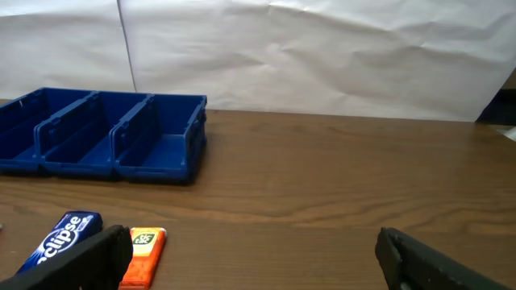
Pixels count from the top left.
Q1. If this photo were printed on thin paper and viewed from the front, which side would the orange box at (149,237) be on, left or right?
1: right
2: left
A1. 2

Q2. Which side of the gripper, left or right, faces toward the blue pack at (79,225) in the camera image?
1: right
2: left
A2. 2

